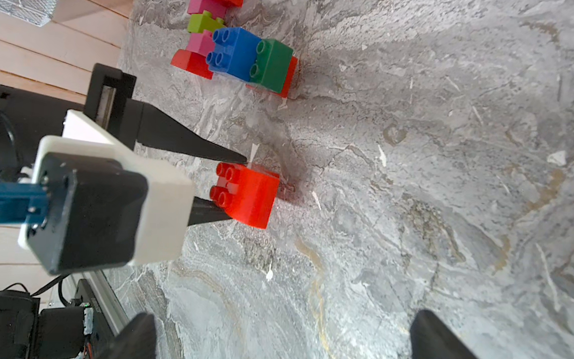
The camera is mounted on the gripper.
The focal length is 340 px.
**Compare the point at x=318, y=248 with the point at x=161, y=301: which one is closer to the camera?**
The point at x=318, y=248

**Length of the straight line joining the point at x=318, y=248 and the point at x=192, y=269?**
0.170m

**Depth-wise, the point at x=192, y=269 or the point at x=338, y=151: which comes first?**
The point at x=338, y=151

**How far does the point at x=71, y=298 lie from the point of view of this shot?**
0.581m

